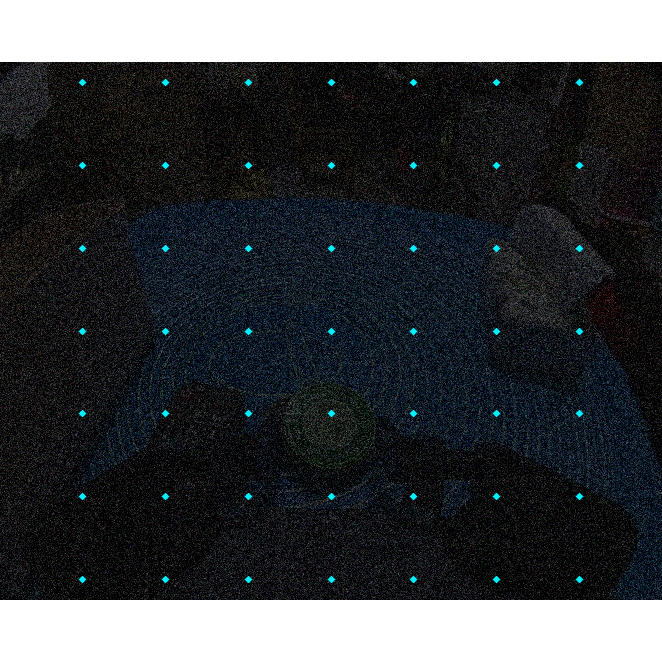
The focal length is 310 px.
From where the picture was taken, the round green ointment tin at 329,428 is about 135 mm away.
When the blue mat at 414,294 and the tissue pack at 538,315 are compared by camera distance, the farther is the blue mat.
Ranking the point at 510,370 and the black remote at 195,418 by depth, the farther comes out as the point at 510,370.
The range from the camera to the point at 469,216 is 1194 mm.
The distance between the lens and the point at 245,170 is 1362 mm.
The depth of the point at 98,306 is 150 mm.
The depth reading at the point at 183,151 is 791 mm.
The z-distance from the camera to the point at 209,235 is 363 mm.
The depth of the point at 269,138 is 1546 mm.
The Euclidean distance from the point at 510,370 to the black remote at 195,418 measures 224 mm.
